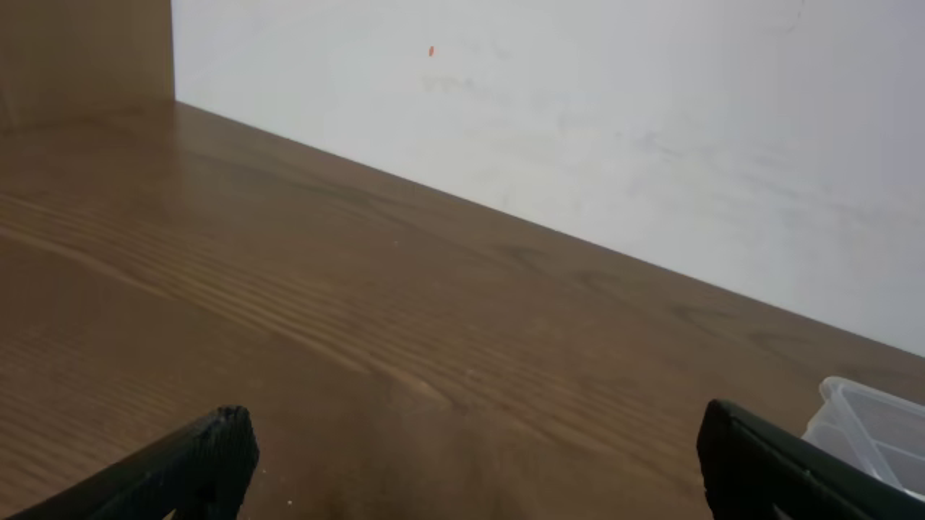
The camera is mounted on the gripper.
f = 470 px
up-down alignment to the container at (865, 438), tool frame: Down by 13 centimetres.
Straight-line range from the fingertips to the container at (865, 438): 28 centimetres.
